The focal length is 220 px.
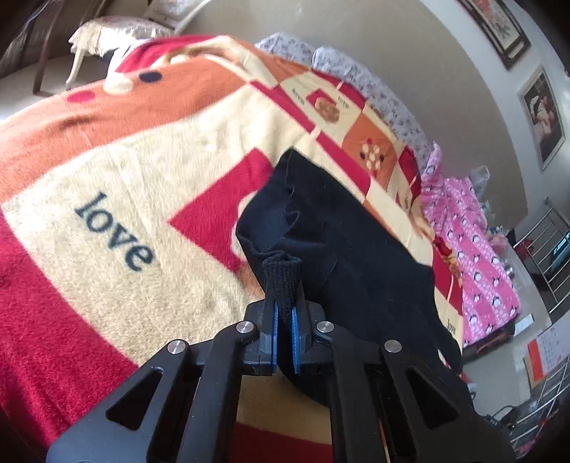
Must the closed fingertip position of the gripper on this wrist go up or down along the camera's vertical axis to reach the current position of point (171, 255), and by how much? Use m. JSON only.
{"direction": "up", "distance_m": 0.022}

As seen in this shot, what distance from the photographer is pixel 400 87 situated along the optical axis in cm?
96.1

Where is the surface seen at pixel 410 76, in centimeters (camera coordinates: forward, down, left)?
(90.1, -94.3, -77.4)

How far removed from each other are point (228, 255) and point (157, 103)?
0.608ft

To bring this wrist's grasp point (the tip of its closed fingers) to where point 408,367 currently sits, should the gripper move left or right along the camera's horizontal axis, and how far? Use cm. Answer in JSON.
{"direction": "right", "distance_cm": 4.3}

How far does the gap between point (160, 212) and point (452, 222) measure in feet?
4.836

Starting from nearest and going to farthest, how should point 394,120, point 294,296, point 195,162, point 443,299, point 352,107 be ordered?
1. point 294,296
2. point 195,162
3. point 443,299
4. point 352,107
5. point 394,120

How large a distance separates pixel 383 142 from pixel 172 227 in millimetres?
873

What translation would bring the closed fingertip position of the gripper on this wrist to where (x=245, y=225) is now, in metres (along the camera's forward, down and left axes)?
(0.033, -0.040, 0.027)

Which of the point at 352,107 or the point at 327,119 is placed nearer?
the point at 327,119

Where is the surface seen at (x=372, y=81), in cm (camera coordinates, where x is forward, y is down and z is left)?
(79.5, -71.8, -43.0)

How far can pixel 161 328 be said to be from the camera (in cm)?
8.7

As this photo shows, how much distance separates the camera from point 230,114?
24.0 centimetres

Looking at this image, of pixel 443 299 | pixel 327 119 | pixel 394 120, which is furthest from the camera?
pixel 394 120

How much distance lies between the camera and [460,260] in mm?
915

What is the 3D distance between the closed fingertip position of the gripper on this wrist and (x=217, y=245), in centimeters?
5.1

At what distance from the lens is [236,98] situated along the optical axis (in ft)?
0.835

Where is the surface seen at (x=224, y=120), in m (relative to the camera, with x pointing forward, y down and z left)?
(0.231, -0.133, 0.068)

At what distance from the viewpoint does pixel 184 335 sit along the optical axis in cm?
9.2

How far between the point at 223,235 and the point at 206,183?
0.050 m

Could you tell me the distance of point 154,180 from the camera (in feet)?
0.437

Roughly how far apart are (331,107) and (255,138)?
22.37 inches

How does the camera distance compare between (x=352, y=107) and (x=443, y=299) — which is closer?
(x=443, y=299)

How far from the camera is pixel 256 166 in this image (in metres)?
0.228

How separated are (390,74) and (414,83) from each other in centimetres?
16.9

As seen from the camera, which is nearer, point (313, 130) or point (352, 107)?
point (313, 130)

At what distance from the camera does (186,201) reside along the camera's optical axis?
14.3cm
